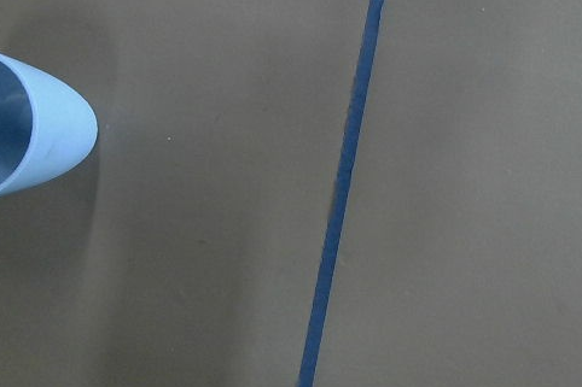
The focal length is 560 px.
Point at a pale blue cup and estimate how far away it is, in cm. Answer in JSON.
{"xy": [12, 128], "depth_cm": 37.4}
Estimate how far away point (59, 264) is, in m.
0.378
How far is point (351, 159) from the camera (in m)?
0.381
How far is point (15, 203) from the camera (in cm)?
38.0
